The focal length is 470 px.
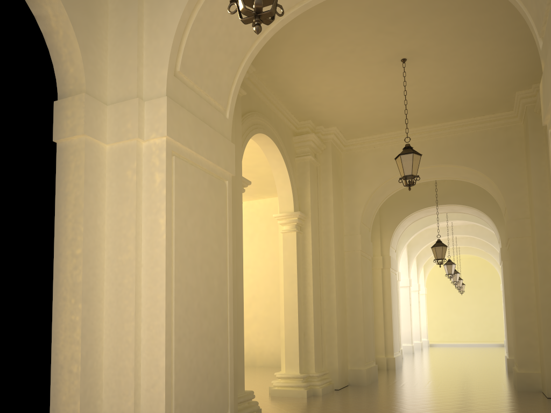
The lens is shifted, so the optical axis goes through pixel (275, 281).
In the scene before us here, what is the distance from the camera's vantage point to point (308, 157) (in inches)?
451

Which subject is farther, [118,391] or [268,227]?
[268,227]

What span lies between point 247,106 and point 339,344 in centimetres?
604

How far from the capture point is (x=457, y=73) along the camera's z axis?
9503mm

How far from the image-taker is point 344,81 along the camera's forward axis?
31.9 ft

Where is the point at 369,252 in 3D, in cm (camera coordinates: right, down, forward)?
(269, -84, 1352)

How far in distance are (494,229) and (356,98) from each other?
8603 mm

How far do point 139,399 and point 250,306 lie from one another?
46.4ft

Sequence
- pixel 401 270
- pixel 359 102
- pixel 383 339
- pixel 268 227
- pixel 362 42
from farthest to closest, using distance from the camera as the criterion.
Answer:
pixel 401 270 > pixel 268 227 > pixel 383 339 > pixel 359 102 > pixel 362 42

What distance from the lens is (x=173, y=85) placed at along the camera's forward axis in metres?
5.04

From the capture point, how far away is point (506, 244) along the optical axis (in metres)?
12.2

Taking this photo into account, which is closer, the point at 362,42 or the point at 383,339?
the point at 362,42

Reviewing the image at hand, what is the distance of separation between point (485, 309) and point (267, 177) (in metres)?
25.9

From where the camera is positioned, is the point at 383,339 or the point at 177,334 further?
the point at 383,339

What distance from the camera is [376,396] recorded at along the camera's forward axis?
414 inches

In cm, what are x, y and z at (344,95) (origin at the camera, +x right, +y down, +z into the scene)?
(150, -407, 1034)

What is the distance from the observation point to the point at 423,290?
1270 inches

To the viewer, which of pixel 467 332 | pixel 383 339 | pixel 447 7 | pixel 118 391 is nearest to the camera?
pixel 118 391

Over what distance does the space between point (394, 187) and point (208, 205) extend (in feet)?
29.4

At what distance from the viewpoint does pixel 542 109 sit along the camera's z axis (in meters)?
4.74

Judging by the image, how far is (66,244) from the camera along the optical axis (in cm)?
478

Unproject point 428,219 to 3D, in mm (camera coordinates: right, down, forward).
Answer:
(6959, -2843, 21422)

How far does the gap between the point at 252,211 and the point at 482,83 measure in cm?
1074
